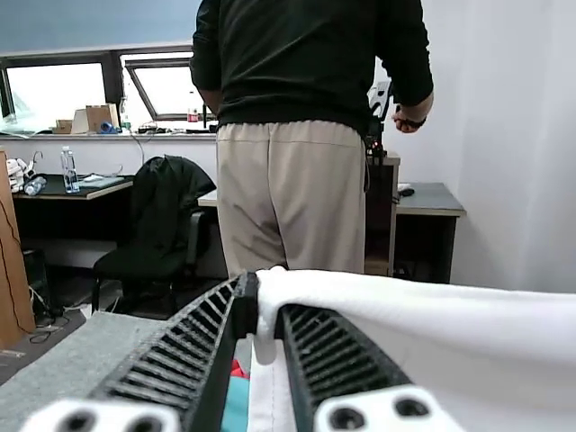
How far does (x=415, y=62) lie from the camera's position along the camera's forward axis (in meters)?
0.89

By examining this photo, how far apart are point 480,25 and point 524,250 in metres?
0.97

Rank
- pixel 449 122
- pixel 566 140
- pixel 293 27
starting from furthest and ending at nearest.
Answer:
1. pixel 449 122
2. pixel 566 140
3. pixel 293 27

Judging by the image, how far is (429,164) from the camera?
2064 mm

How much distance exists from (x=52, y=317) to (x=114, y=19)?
170.9 cm

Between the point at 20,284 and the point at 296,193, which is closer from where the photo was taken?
the point at 296,193

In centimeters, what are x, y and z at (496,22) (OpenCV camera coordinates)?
(90.4, -78.4, 168.1)

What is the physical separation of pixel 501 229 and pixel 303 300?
181.6 cm

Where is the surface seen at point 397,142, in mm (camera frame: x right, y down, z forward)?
(662, -385, 2237)

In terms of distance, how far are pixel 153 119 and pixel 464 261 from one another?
1.88 m

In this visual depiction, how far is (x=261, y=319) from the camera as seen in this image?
0.12 metres

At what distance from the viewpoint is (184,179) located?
210.4 centimetres

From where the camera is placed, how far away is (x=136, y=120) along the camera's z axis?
2.52m

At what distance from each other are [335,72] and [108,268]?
1529mm

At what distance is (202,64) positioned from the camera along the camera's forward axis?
3.267ft

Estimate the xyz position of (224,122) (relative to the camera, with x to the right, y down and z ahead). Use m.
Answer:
(-0.112, -0.197, 0.891)

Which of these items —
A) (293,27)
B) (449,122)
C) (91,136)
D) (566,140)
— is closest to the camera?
(293,27)

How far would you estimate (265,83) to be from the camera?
81.8 cm

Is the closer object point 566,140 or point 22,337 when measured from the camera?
point 566,140

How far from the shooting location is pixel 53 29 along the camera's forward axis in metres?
2.50

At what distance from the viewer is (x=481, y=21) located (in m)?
1.76

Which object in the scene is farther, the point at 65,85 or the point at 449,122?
the point at 65,85

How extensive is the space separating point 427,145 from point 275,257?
4.715ft
